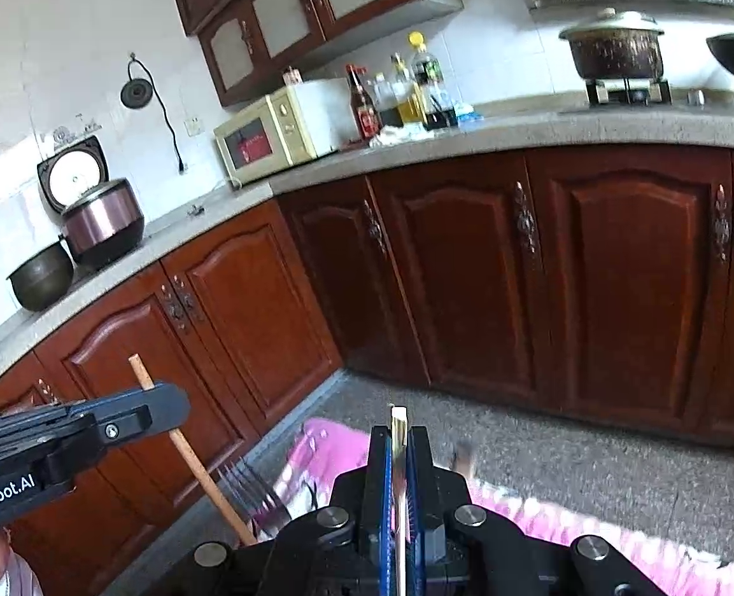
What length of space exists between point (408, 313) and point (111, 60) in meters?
1.610

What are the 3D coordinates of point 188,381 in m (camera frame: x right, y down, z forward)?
(-0.520, 0.232, 1.039)

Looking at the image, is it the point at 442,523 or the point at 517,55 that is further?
the point at 517,55

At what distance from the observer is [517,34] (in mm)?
977

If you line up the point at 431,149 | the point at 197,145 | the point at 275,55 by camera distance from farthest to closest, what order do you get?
the point at 197,145, the point at 275,55, the point at 431,149

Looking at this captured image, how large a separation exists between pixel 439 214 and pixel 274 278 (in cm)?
59.8

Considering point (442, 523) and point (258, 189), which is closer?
point (442, 523)

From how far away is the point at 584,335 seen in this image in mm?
786

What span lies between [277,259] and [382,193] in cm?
45.5

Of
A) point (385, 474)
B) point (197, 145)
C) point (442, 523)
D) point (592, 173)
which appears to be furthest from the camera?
point (197, 145)

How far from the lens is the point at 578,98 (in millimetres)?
961

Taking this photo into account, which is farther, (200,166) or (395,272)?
(200,166)

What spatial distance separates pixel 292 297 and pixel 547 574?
1273 millimetres

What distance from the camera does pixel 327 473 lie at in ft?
1.236

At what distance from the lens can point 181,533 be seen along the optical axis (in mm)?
989

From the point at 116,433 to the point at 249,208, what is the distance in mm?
1119

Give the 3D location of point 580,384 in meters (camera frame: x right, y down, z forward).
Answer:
(0.528, 0.205, 0.851)

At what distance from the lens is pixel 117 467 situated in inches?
34.21

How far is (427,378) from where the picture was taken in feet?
3.989

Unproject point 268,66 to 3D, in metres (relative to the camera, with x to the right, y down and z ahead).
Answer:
(-0.390, -0.908, 1.304)

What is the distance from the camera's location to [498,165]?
0.725 metres

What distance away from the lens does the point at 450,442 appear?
1.076 m

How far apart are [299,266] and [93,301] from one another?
0.678 meters
